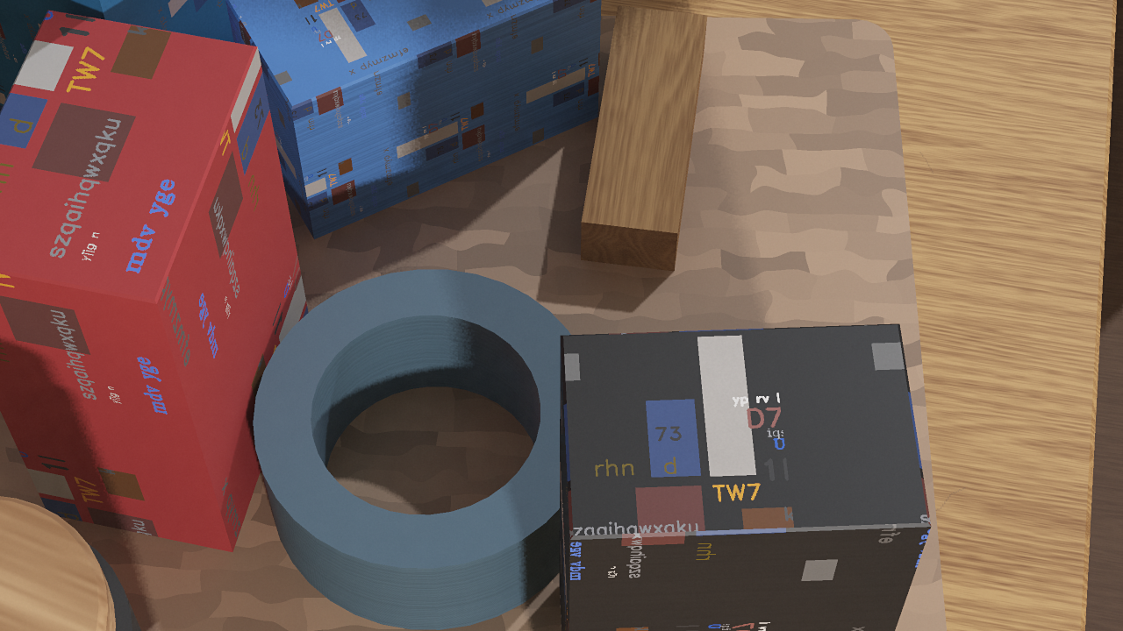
From the camera's point of view, which is nearer: the spot at column 1057, row 138 or the box located at column 738, row 480?
(A) the box located at column 738, row 480 (B) the spot at column 1057, row 138
A
Where along the depth axis is the spot at column 149, row 59, counting from the camera?
(A) 250 mm (B) 390 mm (C) 609 mm
C
Looking at this photo, is the spot at column 777, row 564 or the spot at column 5, row 88 farther from where the picture was taken?
(A) the spot at column 5, row 88 (B) the spot at column 777, row 564
A
